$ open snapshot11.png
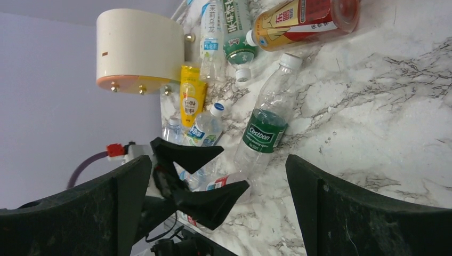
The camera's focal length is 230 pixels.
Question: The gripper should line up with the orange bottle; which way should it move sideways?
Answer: right

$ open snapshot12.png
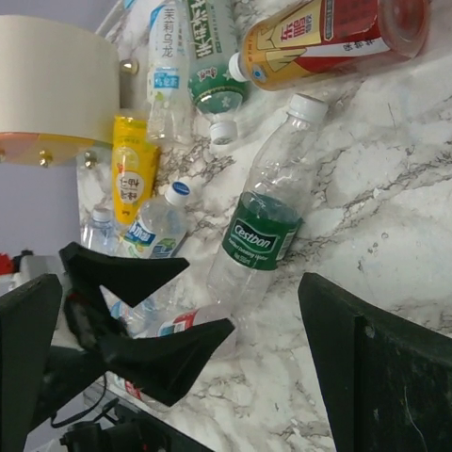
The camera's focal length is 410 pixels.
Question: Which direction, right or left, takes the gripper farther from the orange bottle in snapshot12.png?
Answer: left

